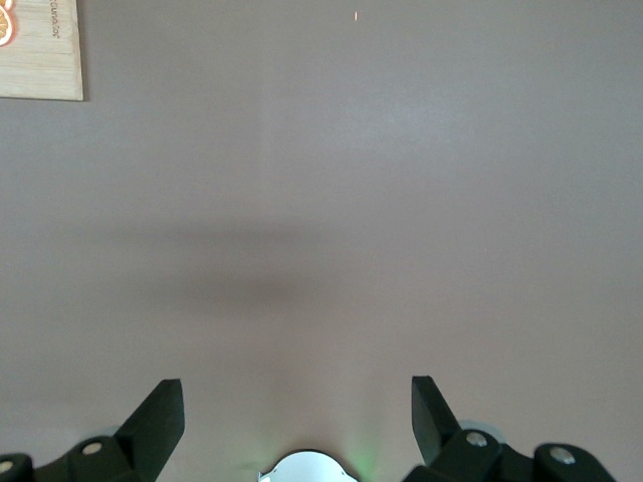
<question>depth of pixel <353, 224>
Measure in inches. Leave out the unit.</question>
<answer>25.2</answer>
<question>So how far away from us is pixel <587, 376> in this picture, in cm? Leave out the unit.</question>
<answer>68.5</answer>
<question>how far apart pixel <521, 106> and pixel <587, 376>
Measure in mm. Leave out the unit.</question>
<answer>484</answer>
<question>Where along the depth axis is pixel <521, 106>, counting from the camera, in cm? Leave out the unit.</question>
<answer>59.8</answer>
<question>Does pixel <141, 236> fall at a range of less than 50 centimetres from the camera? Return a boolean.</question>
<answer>false</answer>
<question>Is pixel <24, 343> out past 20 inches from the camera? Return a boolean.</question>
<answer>true</answer>
